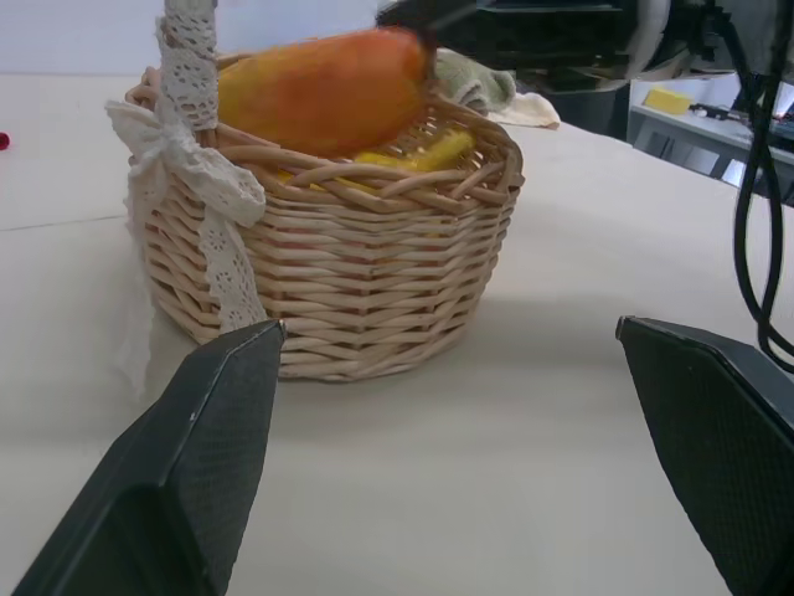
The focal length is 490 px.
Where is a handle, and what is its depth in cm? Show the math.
Pixel: (186, 30)
Edge pixels: (162, 66), (215, 65)
Span in the image = √((215 - 162)² + (66 - 65)²) = 53 px
Actual span ≈ 1.5 cm
Distance from the camera = focal length × actual span / span in the image = 490 × 1.5 / 53 = 13.9 cm
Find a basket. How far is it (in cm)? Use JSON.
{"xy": [374, 273], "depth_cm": 17.8}
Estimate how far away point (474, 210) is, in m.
0.19
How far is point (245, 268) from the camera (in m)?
0.17
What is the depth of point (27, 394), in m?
0.18
